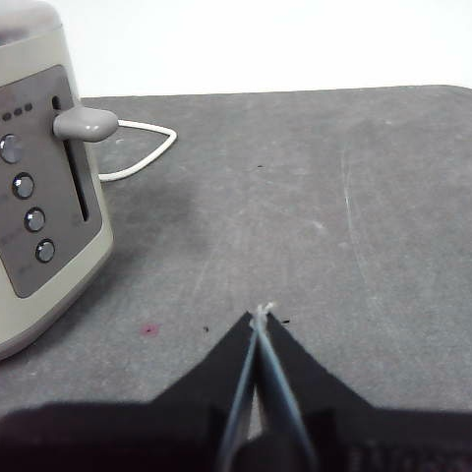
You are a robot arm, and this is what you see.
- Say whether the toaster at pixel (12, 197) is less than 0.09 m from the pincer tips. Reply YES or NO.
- NO
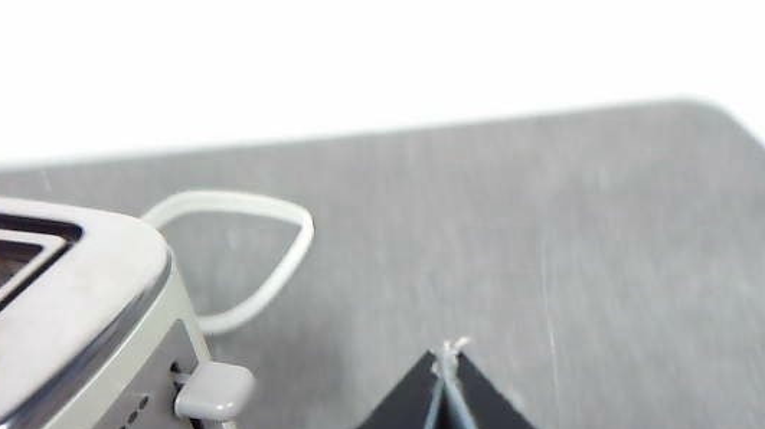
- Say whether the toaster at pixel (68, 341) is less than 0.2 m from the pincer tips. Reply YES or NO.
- YES
